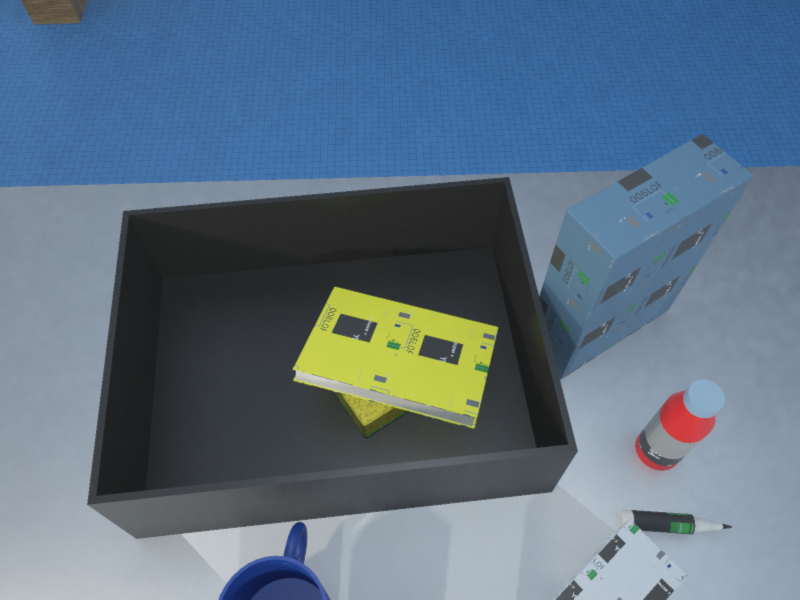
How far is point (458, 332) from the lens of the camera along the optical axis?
27.87 inches

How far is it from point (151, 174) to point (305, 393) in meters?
1.224

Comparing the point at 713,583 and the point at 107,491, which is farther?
the point at 713,583

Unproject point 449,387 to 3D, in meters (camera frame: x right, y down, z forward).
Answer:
(0.046, 0.082, 0.655)

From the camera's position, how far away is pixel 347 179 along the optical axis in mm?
891

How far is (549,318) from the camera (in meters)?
0.696

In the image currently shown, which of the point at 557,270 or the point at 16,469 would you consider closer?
the point at 557,270

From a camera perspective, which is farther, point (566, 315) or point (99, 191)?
point (99, 191)

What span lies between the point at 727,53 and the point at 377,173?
3.546 ft

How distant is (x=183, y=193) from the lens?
2.887ft

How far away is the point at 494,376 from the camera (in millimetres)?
743

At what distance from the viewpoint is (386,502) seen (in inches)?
25.49

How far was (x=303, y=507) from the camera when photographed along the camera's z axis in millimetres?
632

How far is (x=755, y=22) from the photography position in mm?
2051

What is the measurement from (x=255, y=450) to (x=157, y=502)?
14.1 cm

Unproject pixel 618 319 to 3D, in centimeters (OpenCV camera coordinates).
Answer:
(21.7, 1.9, 69.3)

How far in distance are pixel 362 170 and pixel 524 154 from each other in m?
0.416
